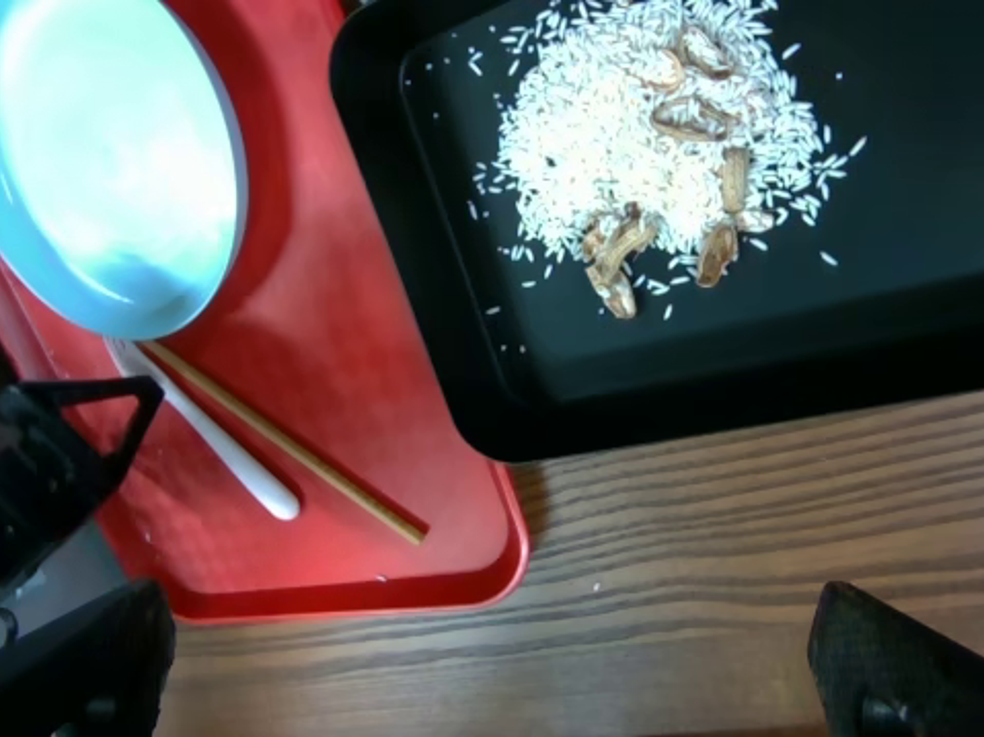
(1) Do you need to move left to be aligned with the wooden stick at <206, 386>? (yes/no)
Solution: Yes.
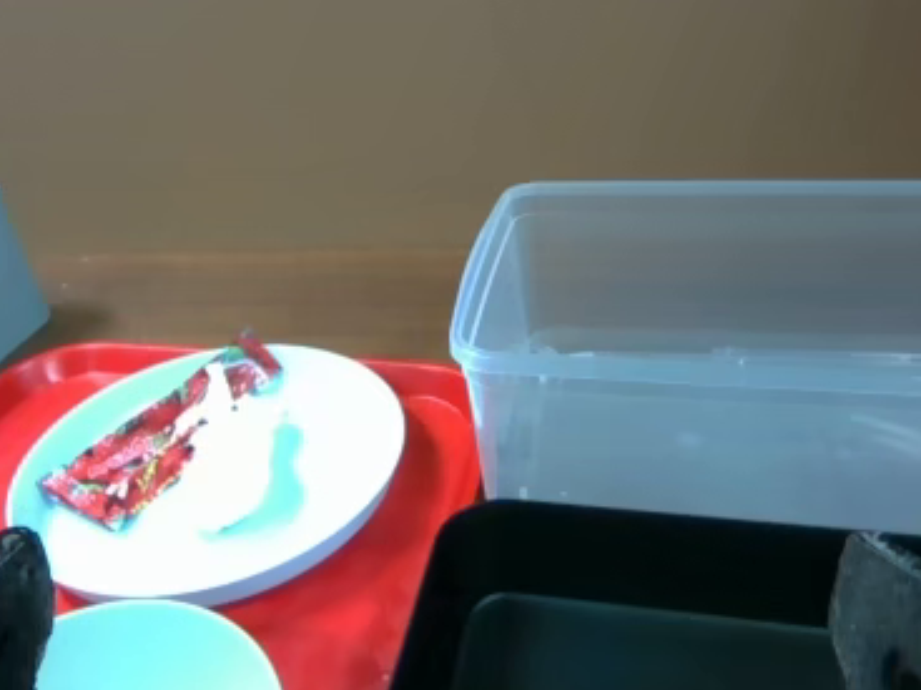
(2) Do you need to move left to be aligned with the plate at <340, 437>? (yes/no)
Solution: Yes.
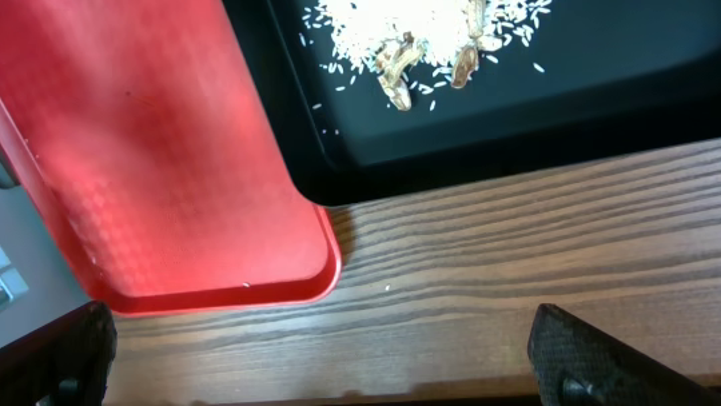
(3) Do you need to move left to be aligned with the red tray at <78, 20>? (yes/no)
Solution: Yes.
